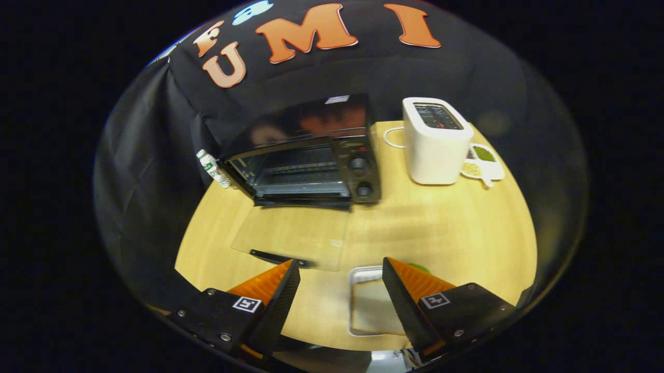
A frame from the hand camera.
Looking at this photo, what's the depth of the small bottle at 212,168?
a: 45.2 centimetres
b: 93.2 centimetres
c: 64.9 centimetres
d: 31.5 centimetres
a
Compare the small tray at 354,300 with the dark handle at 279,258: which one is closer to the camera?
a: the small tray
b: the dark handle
a
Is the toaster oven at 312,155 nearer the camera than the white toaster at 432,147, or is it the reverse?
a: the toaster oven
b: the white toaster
b
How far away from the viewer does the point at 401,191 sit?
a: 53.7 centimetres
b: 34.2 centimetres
b
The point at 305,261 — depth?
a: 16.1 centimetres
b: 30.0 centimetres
b
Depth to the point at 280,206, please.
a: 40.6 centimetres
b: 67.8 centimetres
a
